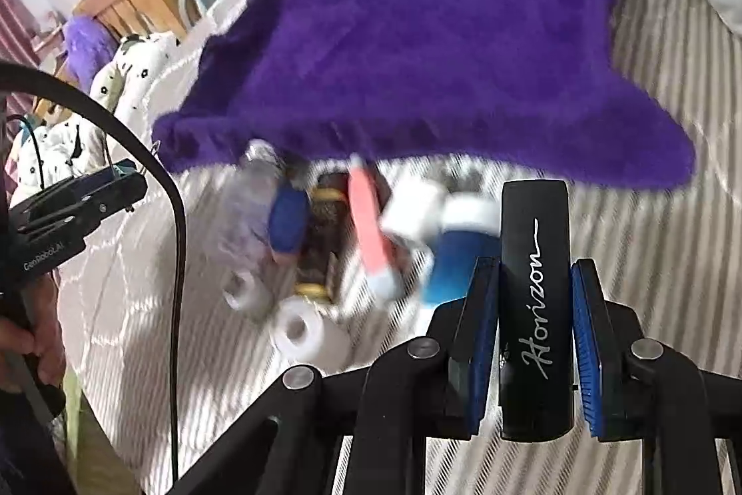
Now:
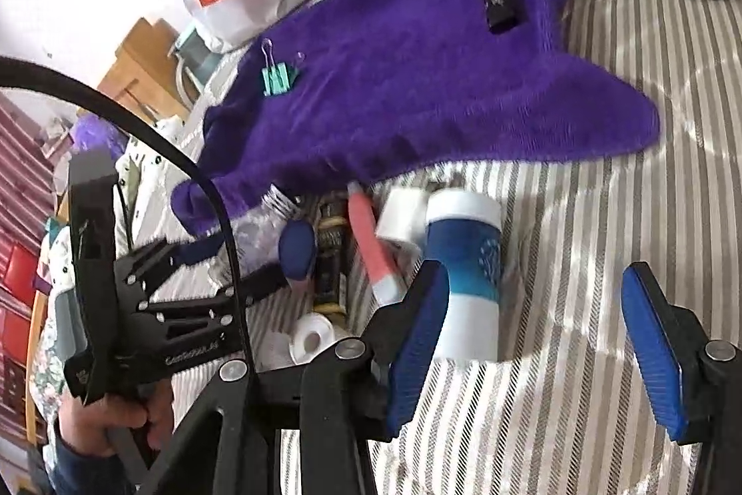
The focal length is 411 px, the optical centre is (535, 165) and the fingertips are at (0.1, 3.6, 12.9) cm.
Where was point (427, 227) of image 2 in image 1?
[443, 231]
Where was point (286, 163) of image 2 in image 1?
[285, 117]
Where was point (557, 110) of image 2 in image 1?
[597, 130]
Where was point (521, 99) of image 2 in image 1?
[562, 112]
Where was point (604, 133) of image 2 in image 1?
[639, 164]
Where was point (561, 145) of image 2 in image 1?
[593, 167]
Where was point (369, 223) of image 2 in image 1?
[371, 206]
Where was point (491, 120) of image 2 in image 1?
[525, 125]
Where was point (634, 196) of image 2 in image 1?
[657, 235]
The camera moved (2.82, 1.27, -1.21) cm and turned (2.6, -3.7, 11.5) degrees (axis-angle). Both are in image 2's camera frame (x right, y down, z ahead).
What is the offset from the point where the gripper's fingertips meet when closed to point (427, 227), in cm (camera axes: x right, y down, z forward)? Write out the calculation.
Match in image 1: (443, 231)
Lens distortion: small
With the camera's turn undone = (443, 231) rotated by (-2.6, 3.7, -11.5) degrees = (486, 264)
Disparity in x = 486 − 427 = 59 px
Pixels from centre = 486 − 535 = -49 px
Depth = (focal length × move right − pixels from centre × move ahead) ÷ disparity = (411 × 2.82 − (-49) × (-1.21)) ÷ 59 = (1159.02 − 59.29) ÷ 59 = 1099.73 ÷ 59 = 18.6 cm
Right of the camera = (x − centre x) × depth ÷ focal length = (427 − 535) × 18.6 ÷ 411 = -4.9 cm
Down from the camera = (y − centre y) × depth ÷ focal length = (227 − 165) × 18.6 ÷ 411 = 2.8 cm
Offset = (right, down, depth) − fingertips = (-4.9, 2.8, 18.6) − (0.1, 3.6, 12.9) = (-5.0, -0.8, 5.7) cm
Is that point where the fingertips would close? no
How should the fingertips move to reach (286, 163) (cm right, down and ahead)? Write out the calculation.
Match in image 1: (285, 117)
Lens distortion: too large to triangulate
Depth ≈ 22.8 cm
Right of the camera ≈ -16.0 cm
Down from the camera ≈ -0.1 cm
Offset = (right, down, depth) − fingertips = (-16.0, -0.1, 22.8) − (0.1, 3.6, 12.9) = (-16.1, -3.7, 9.9) cm
Is that point where the fingertips would close? no
